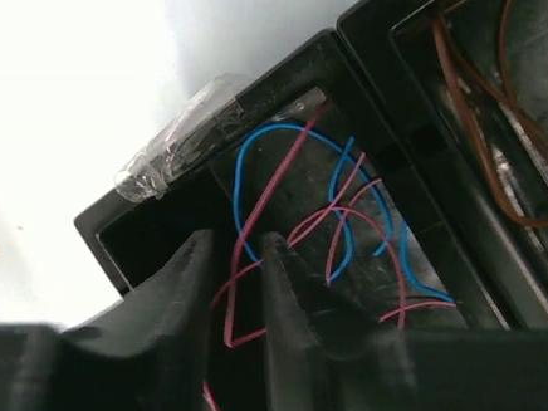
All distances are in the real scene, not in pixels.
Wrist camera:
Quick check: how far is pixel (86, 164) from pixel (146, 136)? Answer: 52 mm
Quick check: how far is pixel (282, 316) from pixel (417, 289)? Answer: 139 mm
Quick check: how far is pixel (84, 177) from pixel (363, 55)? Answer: 216 mm
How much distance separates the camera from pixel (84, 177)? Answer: 280 mm
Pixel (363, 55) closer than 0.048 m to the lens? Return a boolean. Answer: False
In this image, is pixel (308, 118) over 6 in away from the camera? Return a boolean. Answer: True
